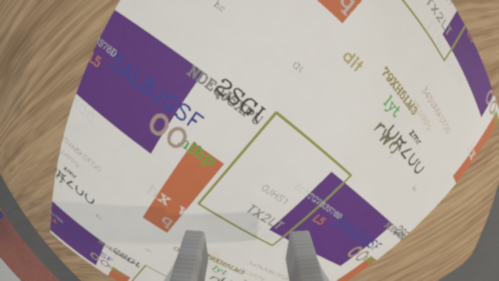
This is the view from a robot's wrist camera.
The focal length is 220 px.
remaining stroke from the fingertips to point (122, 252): 2 centimeters
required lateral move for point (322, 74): Right
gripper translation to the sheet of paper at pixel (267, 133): 1 centimeter right, 5 centimeters up and 2 centimeters forward
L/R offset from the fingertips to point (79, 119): 8 centimeters left
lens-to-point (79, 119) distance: 9 centimeters
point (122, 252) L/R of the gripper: Left
